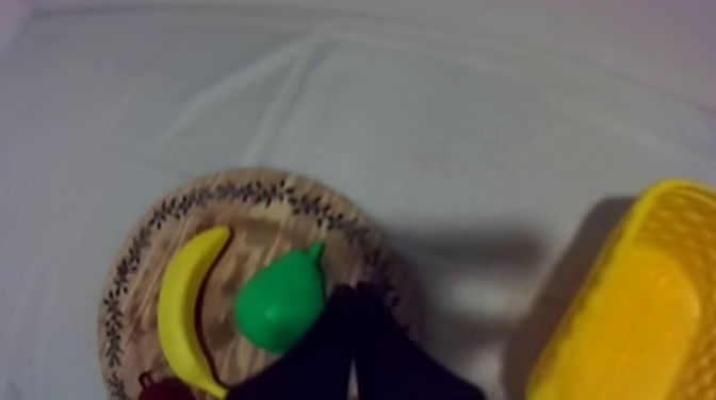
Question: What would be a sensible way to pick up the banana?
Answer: Gently, across its middle.

Question: Compute the depth of the pear near (279, 300) in camera coordinates. Give it in metres. Leave out the unit.
Answer: 0.282

Question: In this image, is the spot at pixel (647, 82) over 0.52 m away from the camera?
Answer: no

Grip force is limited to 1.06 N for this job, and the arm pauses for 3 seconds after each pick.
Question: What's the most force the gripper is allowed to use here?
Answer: The grip force is limited to 1.06 N.

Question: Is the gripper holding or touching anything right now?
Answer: Its dark jaws are right at the green pear-shaped fruit, but it isn't clear whether they are touching or gripping it.

Question: Tell me the distance between the pear near (279, 300) and the spot at pixel (278, 55). Give it in metres. Leave out the unit.
Answer: 0.265

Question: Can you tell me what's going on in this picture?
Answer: A dark gripper reaches over a round patterned plate with a banana, a green pear-shaped fruit and part of a dark red item, with a yellow basket to the right on a pale cloth.

